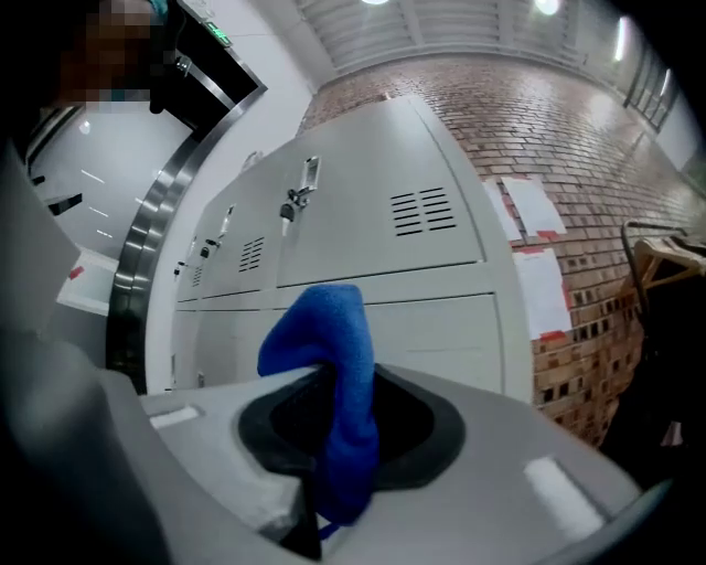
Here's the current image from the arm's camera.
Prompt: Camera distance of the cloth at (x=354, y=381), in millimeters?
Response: Looks like 89 mm.

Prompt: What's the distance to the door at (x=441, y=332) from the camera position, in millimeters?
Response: 137 mm.

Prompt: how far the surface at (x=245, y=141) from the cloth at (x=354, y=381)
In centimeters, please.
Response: About 122.8 cm.

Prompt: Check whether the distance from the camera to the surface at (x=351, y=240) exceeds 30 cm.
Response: Nope

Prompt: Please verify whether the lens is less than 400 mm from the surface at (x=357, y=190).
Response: Yep

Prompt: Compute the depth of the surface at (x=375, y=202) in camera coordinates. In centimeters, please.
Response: Depth: 20.6 cm.

